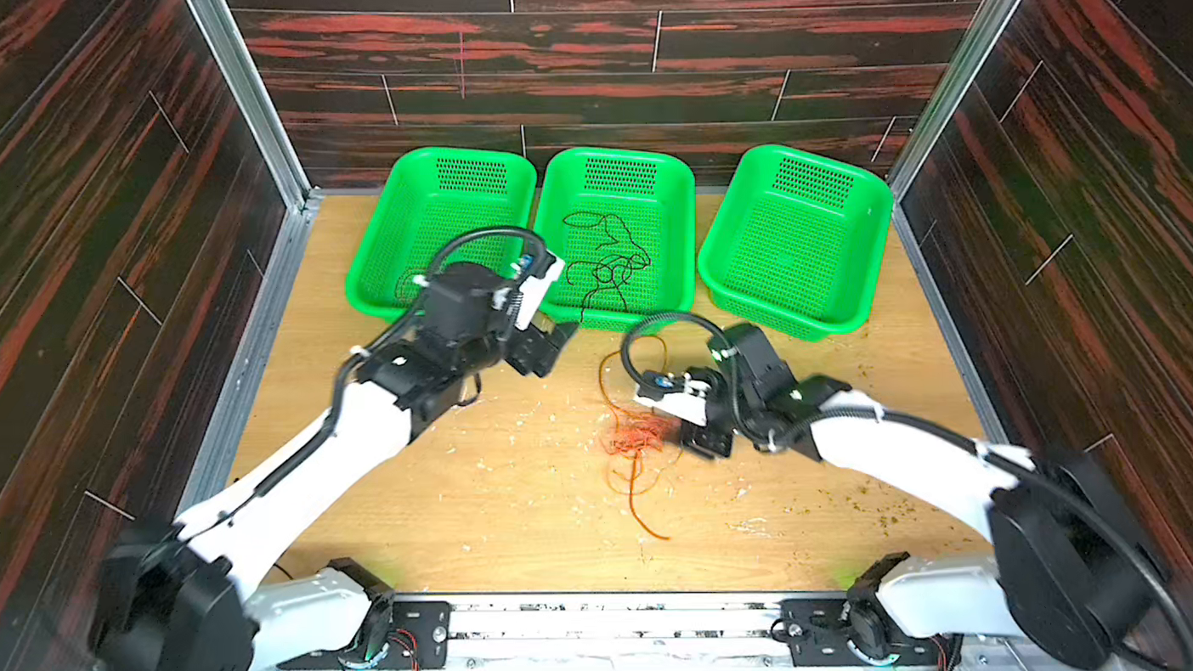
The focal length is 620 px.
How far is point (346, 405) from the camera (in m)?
0.535
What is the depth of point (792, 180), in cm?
117.9
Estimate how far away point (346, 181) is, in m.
1.248
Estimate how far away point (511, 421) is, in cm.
92.5
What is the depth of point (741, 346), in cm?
67.9
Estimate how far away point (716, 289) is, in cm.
97.5
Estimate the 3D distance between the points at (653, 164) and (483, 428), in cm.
56.2
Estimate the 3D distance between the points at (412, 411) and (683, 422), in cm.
37.3
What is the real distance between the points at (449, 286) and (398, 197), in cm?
58.0
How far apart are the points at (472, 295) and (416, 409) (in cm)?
11.6
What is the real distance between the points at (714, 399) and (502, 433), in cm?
32.6
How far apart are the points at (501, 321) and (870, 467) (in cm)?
38.9
